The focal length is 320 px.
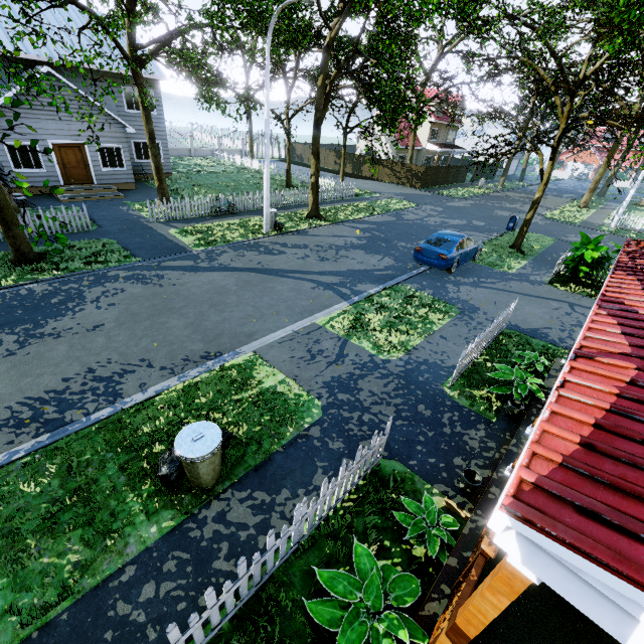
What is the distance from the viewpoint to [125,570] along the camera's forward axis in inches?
161

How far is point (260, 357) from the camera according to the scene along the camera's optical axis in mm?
8062

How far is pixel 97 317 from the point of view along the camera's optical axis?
888 centimetres

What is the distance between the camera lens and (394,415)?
676 centimetres

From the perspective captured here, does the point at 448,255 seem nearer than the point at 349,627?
No

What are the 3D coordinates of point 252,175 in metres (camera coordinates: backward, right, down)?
(-29.23, -6.35, -13.29)

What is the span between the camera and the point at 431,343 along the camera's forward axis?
30.1ft

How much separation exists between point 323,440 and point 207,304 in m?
6.04

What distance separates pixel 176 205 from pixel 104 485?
14.7 metres

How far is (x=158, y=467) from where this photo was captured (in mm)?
5055

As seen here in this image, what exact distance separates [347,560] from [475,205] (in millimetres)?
31247

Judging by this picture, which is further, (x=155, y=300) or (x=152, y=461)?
(x=155, y=300)

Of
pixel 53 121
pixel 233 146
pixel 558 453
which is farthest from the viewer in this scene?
pixel 233 146

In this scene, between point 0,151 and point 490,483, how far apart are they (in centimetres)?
2407

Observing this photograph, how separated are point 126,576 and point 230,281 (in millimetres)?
8862

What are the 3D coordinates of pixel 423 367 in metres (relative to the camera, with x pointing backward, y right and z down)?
(-8.20, 2.58, 1.17)

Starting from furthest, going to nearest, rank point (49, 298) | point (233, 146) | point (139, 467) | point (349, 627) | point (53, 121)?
point (233, 146) > point (53, 121) > point (49, 298) > point (139, 467) > point (349, 627)

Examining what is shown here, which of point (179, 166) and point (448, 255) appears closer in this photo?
point (448, 255)

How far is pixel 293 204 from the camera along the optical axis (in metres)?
22.0

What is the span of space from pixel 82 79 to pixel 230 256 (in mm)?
16386

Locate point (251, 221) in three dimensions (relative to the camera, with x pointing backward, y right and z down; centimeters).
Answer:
(-1772, -390, -551)

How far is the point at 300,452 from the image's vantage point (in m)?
5.79

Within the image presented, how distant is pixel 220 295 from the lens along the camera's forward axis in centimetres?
1062
